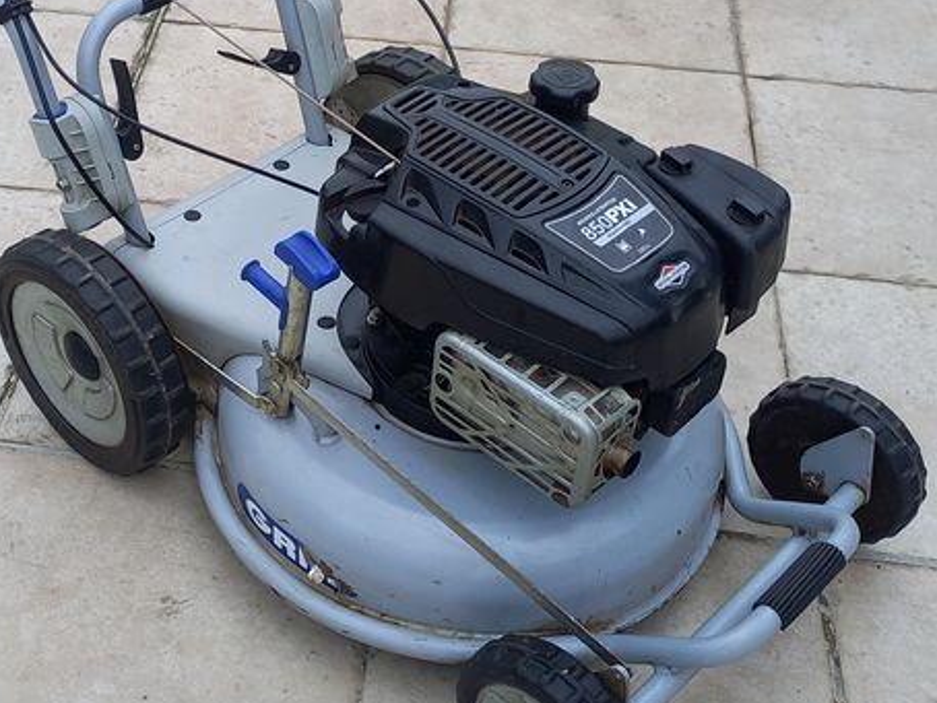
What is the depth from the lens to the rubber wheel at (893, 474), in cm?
155.0
